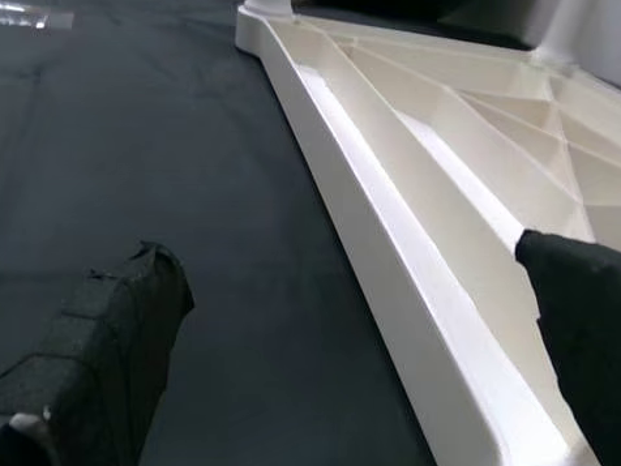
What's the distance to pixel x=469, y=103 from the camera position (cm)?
around 36.1 centimeters

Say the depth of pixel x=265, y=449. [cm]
around 15.3 centimeters

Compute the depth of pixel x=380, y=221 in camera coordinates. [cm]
around 19.2 centimeters

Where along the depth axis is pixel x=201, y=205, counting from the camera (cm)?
around 25.3 centimeters

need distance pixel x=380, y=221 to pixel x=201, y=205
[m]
around 0.099 meters

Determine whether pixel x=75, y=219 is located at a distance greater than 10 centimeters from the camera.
yes

